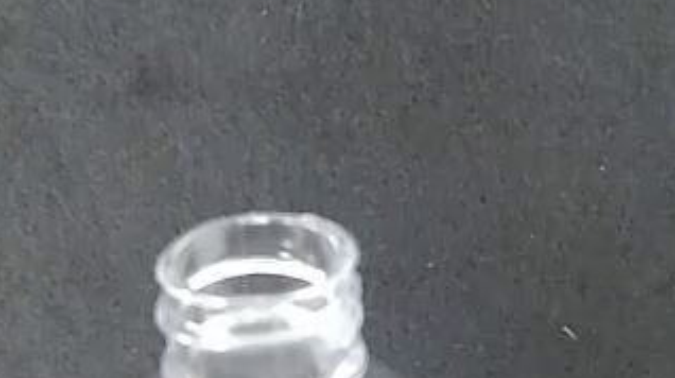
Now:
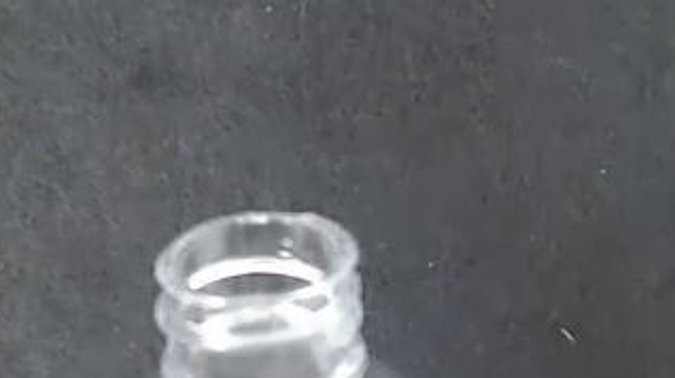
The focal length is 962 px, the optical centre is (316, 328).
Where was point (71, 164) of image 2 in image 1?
[70, 171]
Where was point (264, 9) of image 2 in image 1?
[260, 13]
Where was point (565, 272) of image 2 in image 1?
[566, 270]
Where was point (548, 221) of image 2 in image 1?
[548, 220]
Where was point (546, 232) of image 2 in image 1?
[546, 230]
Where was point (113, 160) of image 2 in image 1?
[112, 166]
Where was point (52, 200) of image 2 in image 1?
[52, 207]
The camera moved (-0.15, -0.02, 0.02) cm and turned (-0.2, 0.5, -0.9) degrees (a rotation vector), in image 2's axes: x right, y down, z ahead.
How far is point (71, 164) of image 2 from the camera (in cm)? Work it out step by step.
Same point in image 1: (70, 171)
Lens distortion: small
With the camera's turn undone = (70, 171) rotated by (0.2, -0.5, 0.9) degrees = (63, 163)
Shift in x = 63 − 71 = -8 px, too small to triangulate
Depth by eye ≈ 19.7 cm
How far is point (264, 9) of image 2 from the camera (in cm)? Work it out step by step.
Same point in image 1: (260, 13)
Lens distortion: small
With the camera's turn undone = (260, 13) rotated by (0.2, -0.5, 0.9) degrees = (256, 8)
Shift in x = 256 − 264 = -8 px, too small to triangulate
Depth by eye ≈ 19.5 cm
